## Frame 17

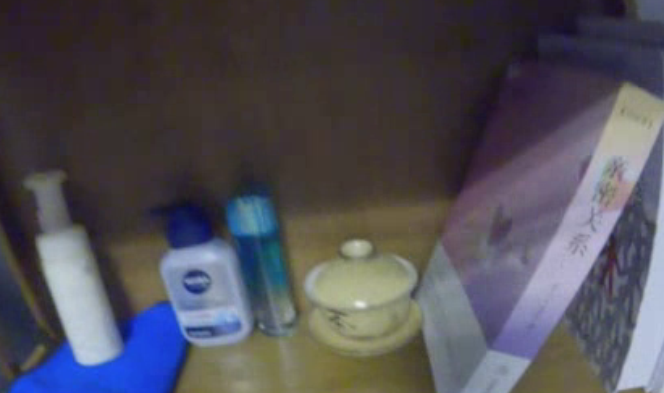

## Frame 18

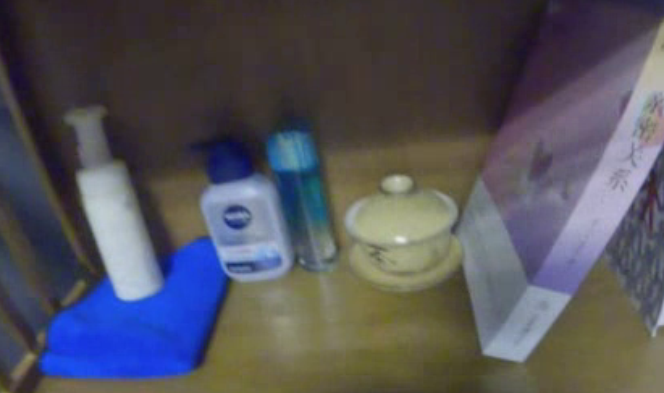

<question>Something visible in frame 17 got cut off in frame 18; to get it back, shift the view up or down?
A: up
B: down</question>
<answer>A: up</answer>
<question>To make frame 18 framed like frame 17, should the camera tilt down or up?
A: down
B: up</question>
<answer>B: up</answer>
